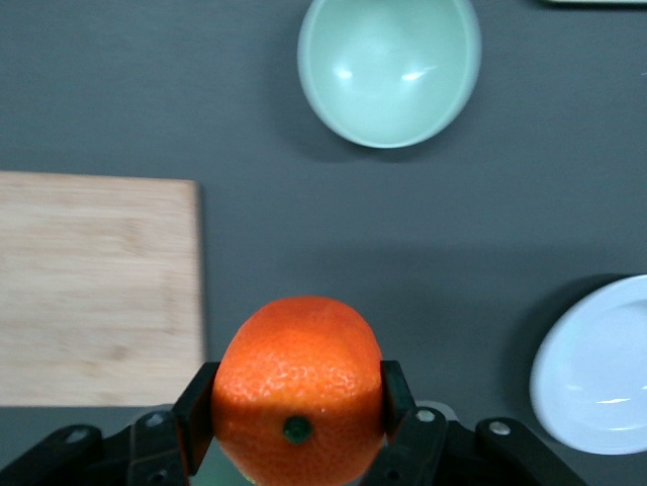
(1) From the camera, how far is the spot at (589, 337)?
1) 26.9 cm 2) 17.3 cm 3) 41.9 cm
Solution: 3)
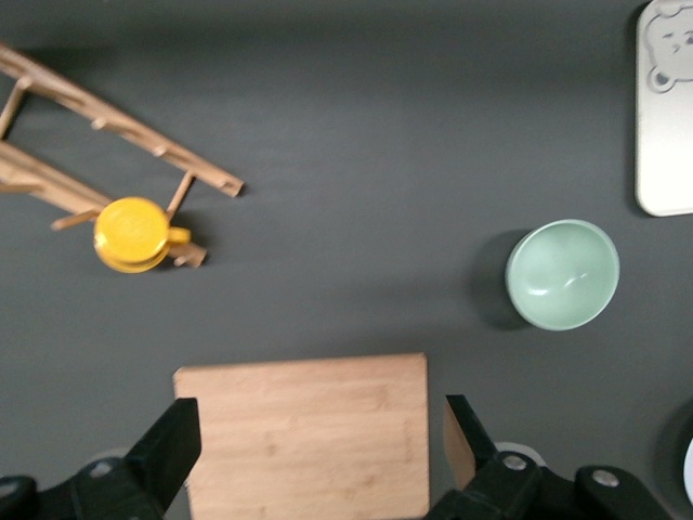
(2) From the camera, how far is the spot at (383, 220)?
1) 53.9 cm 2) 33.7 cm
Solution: 1)
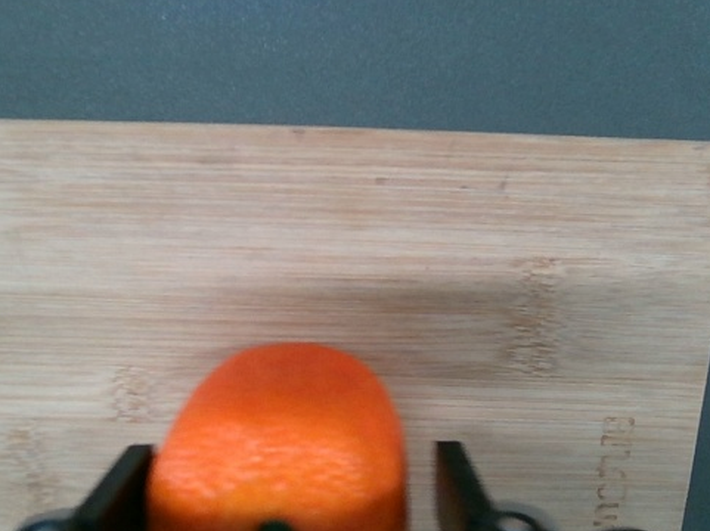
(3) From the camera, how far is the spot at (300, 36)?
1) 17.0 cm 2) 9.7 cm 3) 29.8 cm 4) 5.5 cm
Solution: 1)
